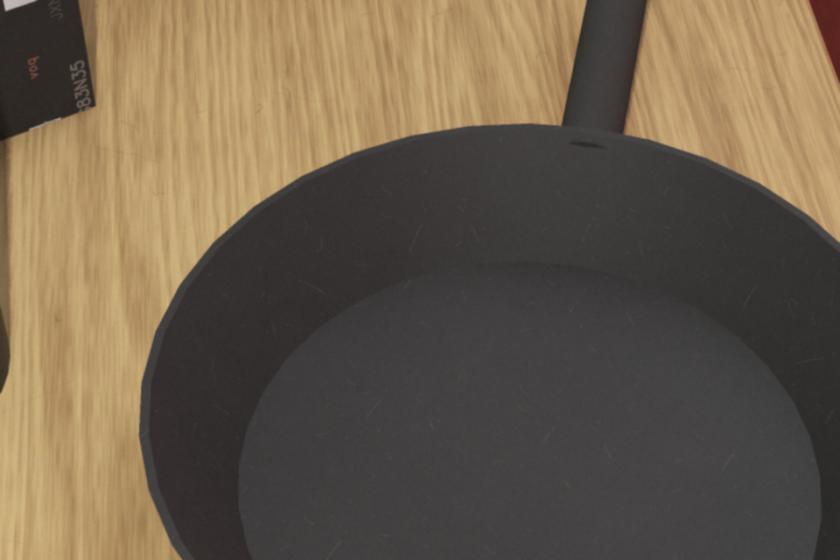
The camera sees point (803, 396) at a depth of 65.0 cm.
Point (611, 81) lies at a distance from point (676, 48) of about 9.5 cm.
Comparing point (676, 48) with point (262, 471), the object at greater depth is point (676, 48).
